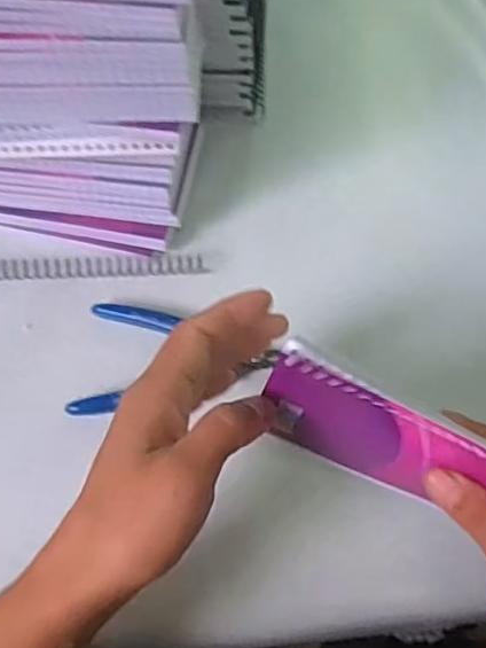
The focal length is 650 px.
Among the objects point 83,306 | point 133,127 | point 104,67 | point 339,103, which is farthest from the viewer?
point 339,103

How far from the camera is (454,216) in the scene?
1.443 ft

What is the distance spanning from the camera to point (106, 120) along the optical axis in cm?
36.5

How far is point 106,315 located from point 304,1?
1.047ft

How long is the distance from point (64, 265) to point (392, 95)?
27.2cm

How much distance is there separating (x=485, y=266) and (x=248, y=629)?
26.8 centimetres

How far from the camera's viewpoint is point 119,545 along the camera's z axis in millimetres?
248

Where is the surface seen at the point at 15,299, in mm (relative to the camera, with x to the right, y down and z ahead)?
(-138, -14, 422)

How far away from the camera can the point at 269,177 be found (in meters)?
0.46

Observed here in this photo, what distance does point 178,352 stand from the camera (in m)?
0.28

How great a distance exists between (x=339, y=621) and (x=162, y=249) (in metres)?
0.25

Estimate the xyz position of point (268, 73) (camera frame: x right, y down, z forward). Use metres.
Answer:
(0.021, -0.191, 0.499)

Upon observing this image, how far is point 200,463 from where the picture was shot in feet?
0.83

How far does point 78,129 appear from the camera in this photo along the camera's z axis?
0.37 metres

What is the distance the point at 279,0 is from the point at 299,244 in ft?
0.77

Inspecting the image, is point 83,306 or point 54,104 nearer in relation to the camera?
point 54,104

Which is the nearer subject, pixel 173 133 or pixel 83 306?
pixel 173 133

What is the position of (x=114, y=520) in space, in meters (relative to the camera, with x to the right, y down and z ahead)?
(-0.047, 0.074, 0.250)

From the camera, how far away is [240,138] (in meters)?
0.47

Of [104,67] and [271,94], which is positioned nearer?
[104,67]

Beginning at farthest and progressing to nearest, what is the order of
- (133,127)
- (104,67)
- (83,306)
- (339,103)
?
(339,103) > (83,306) > (133,127) > (104,67)

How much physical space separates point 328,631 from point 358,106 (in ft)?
1.20

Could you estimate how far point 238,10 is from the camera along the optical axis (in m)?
0.40
